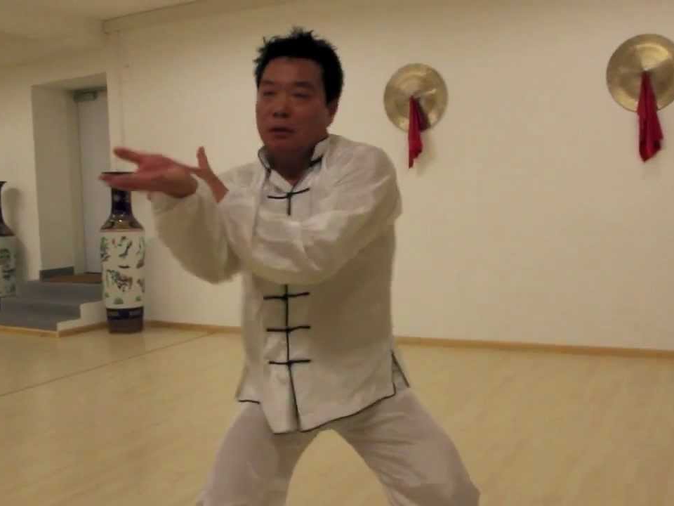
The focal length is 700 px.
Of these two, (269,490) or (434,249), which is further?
(434,249)

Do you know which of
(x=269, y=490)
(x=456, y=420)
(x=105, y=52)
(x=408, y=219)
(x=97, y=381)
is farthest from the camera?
(x=105, y=52)

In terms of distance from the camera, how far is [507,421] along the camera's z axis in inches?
130

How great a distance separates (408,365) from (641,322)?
1520 mm

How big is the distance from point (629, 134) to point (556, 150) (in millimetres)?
453

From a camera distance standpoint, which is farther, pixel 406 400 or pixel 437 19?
pixel 437 19

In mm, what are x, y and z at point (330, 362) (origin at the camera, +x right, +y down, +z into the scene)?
(-14, 237, 1525)

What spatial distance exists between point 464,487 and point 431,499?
80 millimetres

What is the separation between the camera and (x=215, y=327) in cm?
596

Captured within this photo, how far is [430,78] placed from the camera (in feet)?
16.2

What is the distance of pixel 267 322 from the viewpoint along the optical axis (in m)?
1.57

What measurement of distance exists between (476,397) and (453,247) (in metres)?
1.51

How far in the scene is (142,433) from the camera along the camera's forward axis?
3280 mm

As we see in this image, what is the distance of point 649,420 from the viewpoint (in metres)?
3.23

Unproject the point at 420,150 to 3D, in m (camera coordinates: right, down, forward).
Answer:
(0.59, -0.72, 4.95)

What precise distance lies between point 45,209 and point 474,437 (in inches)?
211

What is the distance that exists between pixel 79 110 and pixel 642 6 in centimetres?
541

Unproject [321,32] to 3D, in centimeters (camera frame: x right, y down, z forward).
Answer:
(-11, -166, 527)

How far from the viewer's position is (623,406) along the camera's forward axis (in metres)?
3.45

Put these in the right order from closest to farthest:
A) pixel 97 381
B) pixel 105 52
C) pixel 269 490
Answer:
pixel 269 490
pixel 97 381
pixel 105 52

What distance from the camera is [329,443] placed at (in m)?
3.10

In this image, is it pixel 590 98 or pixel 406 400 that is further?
pixel 590 98

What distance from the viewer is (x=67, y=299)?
6.39m
